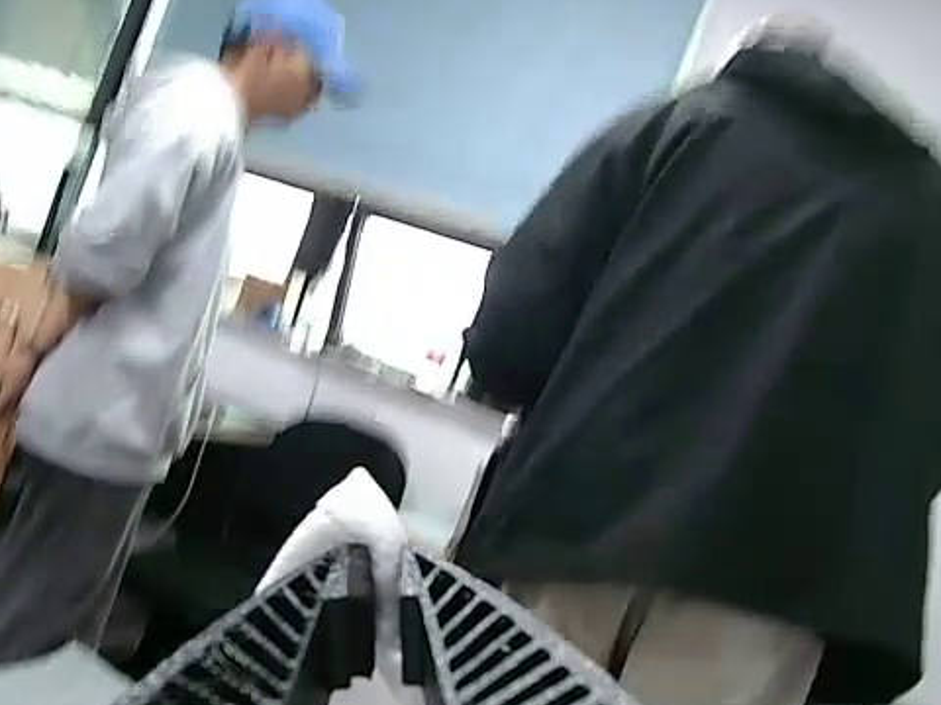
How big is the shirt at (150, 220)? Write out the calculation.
Physical size: about 54.7 cm
Edge pixels: (94, 476), (185, 61)
Apparent size = sqrt((185 - 94)^2 + (476 - 61)^2) = 425 px
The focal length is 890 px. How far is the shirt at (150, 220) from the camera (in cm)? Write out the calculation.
Depth = focal length * physical size / apparent size = 890 * 54.7 / 425 = 114.5 cm
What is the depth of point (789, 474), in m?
0.688
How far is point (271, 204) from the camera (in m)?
1.938
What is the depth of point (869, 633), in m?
0.683
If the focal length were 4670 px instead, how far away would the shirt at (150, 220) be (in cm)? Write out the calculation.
Depth = focal length * physical size / apparent size = 4670 * 54.7 / 425 = 601.1 cm
